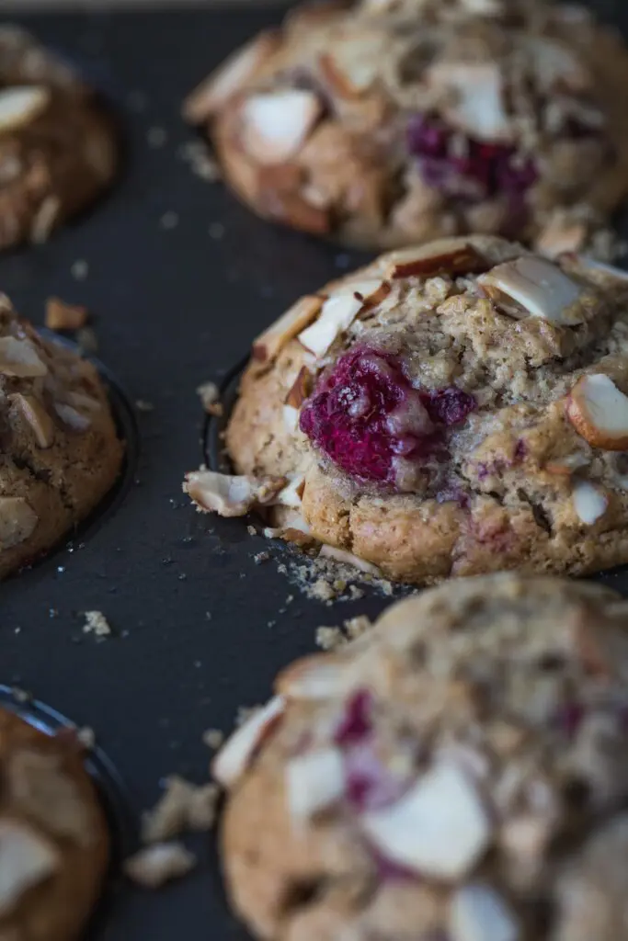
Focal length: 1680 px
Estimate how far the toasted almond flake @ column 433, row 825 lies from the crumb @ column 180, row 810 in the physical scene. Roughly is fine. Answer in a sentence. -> The real-world distance between the crumb @ column 180, row 810 and the toasted almond flake @ column 433, row 825 is approximately 0.04 metres.
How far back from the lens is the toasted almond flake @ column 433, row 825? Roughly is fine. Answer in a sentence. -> Along the camera's viewing axis, the toasted almond flake @ column 433, row 825 is 0.21 metres out.
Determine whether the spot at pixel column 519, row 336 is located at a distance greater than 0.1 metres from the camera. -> Yep
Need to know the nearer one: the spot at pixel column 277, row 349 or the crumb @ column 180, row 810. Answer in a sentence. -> Comparing how far the spot at pixel column 277, row 349 and the crumb @ column 180, row 810 are from the camera, the nearer is the crumb @ column 180, row 810.
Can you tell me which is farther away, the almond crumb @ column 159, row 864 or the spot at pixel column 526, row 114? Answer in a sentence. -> Between the almond crumb @ column 159, row 864 and the spot at pixel column 526, row 114, the one lying at greater depth is the spot at pixel column 526, row 114.
